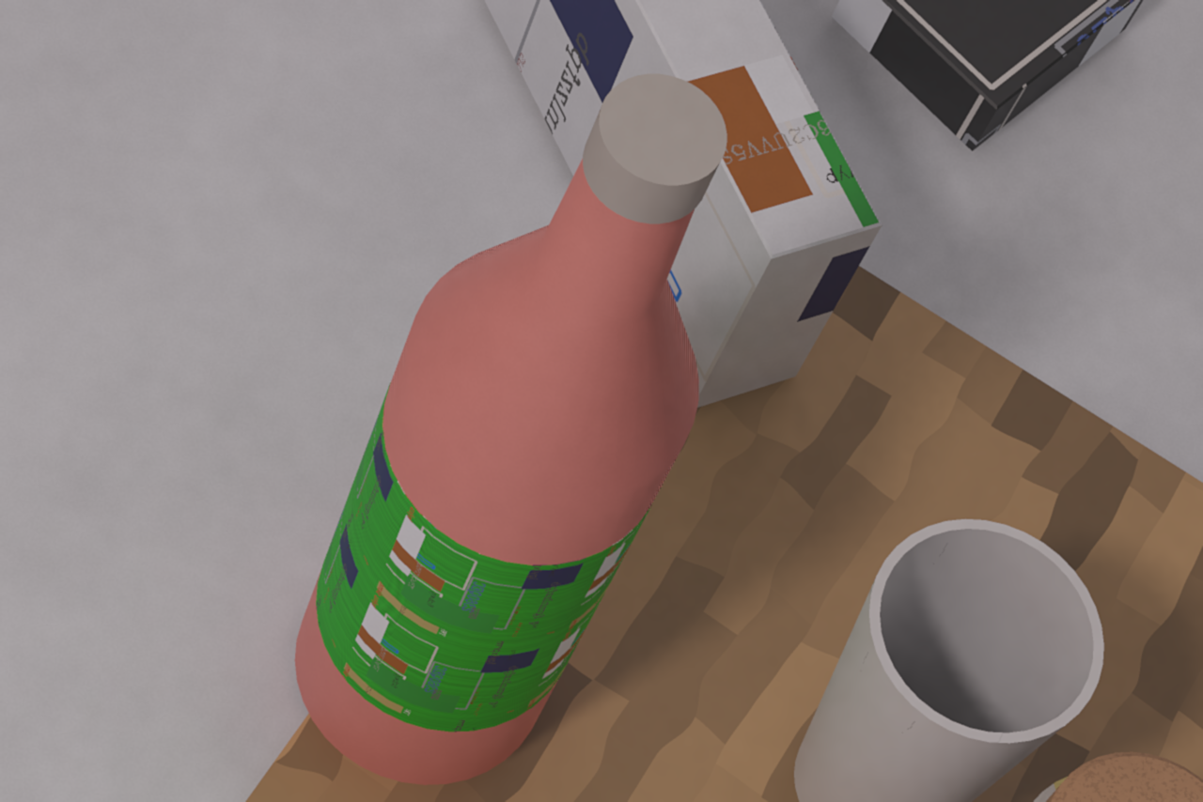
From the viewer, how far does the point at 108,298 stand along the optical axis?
1.12 m

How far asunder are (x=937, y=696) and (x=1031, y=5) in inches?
10.39

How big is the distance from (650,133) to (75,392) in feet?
1.09

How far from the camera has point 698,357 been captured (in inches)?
44.41

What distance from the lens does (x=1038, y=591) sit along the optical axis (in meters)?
1.03

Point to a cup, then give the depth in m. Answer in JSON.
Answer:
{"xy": [961, 655], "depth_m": 1.066}

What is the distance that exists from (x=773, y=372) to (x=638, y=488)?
0.24 metres

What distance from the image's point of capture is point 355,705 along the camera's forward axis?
103.5cm

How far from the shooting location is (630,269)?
0.85m

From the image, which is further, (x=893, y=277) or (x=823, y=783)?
(x=893, y=277)

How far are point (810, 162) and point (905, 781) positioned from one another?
18.9cm

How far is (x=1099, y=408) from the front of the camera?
3.881 ft

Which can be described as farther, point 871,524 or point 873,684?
point 871,524

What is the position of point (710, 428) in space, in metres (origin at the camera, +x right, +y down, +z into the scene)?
(0.034, 0.009, 1.143)

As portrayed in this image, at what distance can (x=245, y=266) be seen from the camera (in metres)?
1.14

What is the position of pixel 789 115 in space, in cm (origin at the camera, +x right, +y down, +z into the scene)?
(5.7, -8.6, 108.8)

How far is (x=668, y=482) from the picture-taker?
1130mm

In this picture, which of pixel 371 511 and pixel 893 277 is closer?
pixel 371 511
